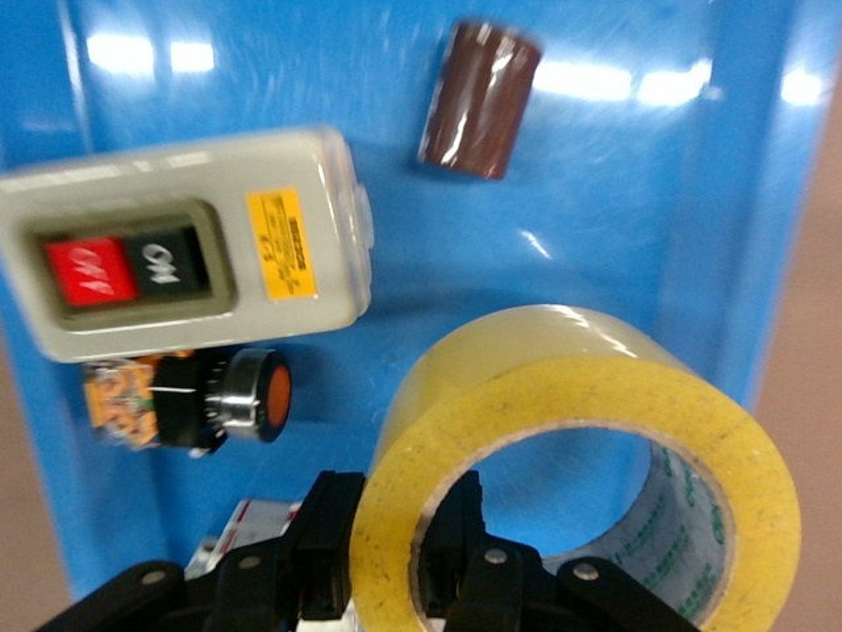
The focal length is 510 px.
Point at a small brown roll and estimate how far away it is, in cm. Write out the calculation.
Pixel: (480, 99)
Edge pixels: (436, 85), (523, 113)
Size in the image = √((523 − 436)² + (113 − 85)²) = 91 px
True size ≈ 2.9 cm
Distance from the camera = focal length × true size ÷ size in the image = 510 × 2.9 ÷ 91 = 16.3 cm
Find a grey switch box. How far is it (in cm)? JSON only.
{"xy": [186, 275], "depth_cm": 14.4}
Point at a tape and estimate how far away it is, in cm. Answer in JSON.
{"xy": [579, 462], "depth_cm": 22.3}
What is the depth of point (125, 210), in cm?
14.0
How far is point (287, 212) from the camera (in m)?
0.142
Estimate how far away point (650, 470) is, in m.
0.169
